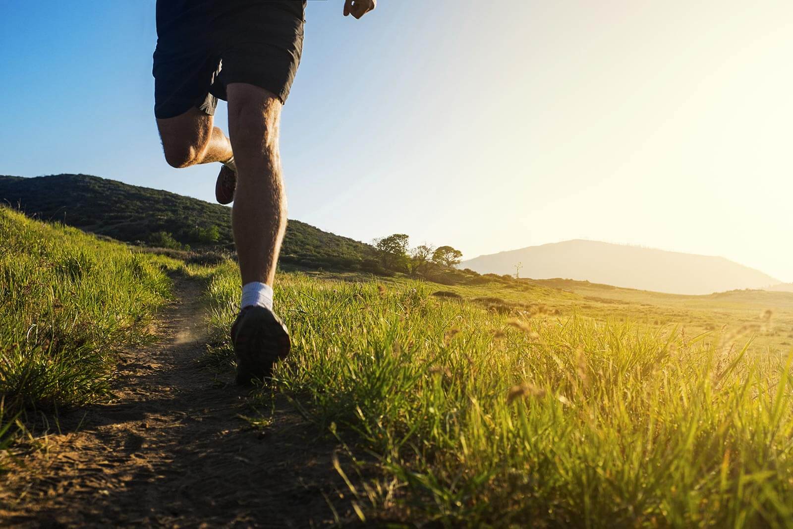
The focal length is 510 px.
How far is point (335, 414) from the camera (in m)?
0.766
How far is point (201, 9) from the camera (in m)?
1.219
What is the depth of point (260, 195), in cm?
105.1
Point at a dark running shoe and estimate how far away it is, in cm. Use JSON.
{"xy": [257, 343], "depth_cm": 94.7}
